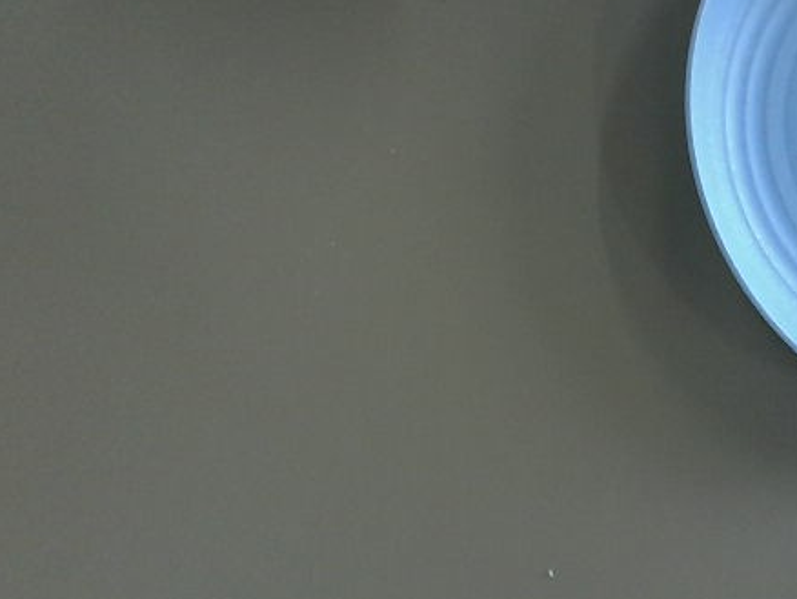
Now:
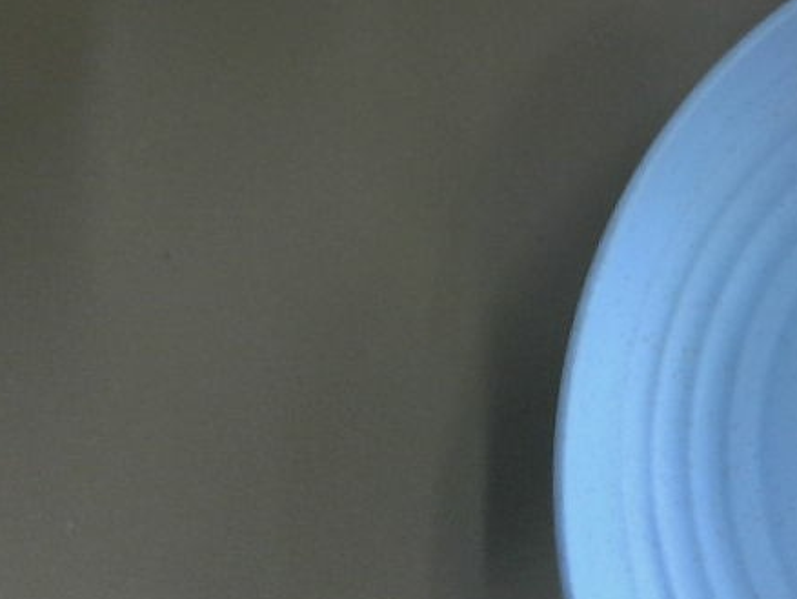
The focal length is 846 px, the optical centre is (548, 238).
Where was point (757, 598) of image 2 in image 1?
[782, 199]
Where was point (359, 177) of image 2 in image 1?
out of view
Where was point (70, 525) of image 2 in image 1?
[397, 157]
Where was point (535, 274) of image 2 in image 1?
[656, 22]
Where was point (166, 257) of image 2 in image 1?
[445, 8]
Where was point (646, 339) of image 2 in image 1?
[725, 50]
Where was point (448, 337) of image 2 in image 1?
[607, 57]
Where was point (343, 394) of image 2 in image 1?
[549, 87]
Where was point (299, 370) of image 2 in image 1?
[523, 73]
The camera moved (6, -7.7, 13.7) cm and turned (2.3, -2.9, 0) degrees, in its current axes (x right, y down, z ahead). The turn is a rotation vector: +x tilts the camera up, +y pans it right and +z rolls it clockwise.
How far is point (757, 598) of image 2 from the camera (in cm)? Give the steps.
Same point in image 1: (782, 199)
Lens distortion: small
With the camera's turn undone = (782, 199) rotated by (-2.3, 2.9, 0) degrees = (829, 233)
Shift in y = 233 − 598 = -365 px
Pixels from centre = 233 − 238 = -5 px
Depth = (focal length × move down − pixels from centre × move ahead) ÷ shift = (846 × (-7.7) − (-5) × 13.7) ÷ (-365) = (-6514.2 − (-68.5)) ÷ (-365) = -6445.7 ÷ (-365) = 17.7 cm
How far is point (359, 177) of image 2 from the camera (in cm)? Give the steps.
Same point in image 1: out of view, so can't triangulate
Estimated depth ≈ 18.6 cm
